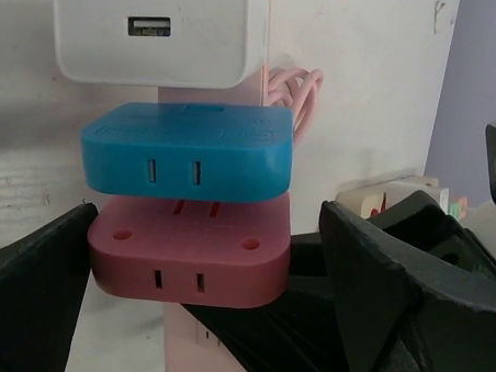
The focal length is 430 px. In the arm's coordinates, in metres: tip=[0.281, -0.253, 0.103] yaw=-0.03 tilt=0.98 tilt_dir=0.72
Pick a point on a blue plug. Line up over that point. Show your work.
Blue plug: pixel (188, 150)
Where the gripper would land: (209, 210)
Error right in the picture ≈ -0.023 m
Error up in the picture ≈ 0.028 m
Picture right, in the arm's axes = (cos(yaw), sin(yaw)) = (cos(-0.03), sin(-0.03)) = (1.000, -0.030)
Picture up, in the arm's axes = (-sin(yaw), cos(yaw)) = (0.030, 1.000)
Move = error right · picture right + error up · picture up = -0.023 · (1.000, -0.030) + 0.028 · (0.030, 1.000) = (-0.022, 0.029) m
New position = tip + move = (0.281, -0.253) + (-0.022, 0.029) = (0.259, -0.224) m
Distance to move = √((-0.022)² + 0.029²) = 0.036 m
Lined up before the move (within 0.02 m)? 0.036 ≥ 0.02, so no
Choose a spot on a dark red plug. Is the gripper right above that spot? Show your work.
Dark red plug: pixel (190, 252)
Where the gripper would land: (209, 210)
Error right in the picture ≈ -0.024 m
Error up in the picture ≈ -0.002 m
Picture right, in the arm's axes = (cos(yaw), sin(yaw)) = (cos(-0.03), sin(-0.03)) = (1.000, -0.030)
Picture up, in the arm's axes = (-sin(yaw), cos(yaw)) = (0.030, 1.000)
Move = error right · picture right + error up · picture up = -0.024 · (1.000, -0.030) + (-0.002) · (0.030, 1.000) = (-0.024, -0.001) m
New position = tip + move = (0.281, -0.253) + (-0.024, -0.001) = (0.257, -0.254) m
Distance to move = √((-0.024)² + (-0.001)²) = 0.024 m
Lined up (within 0.02 m)? 0.024 ≥ 0.02, so no
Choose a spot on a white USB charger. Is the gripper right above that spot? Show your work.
White USB charger: pixel (160, 26)
Where the gripper would land: (209, 210)
Error right in the picture ≈ -0.022 m
Error up in the picture ≈ 0.060 m
Picture right, in the arm's axes = (cos(yaw), sin(yaw)) = (cos(-0.03), sin(-0.03)) = (1.000, -0.030)
Picture up, in the arm's axes = (-sin(yaw), cos(yaw)) = (0.030, 1.000)
Move = error right · picture right + error up · picture up = -0.022 · (1.000, -0.030) + 0.060 · (0.030, 1.000) = (-0.020, 0.061) m
New position = tip + move = (0.281, -0.253) + (-0.020, 0.061) = (0.261, -0.192) m
Distance to move = √((-0.020)² + 0.061²) = 0.064 m
Lined up (within 0.02 m)? 0.064 ≥ 0.02, so no
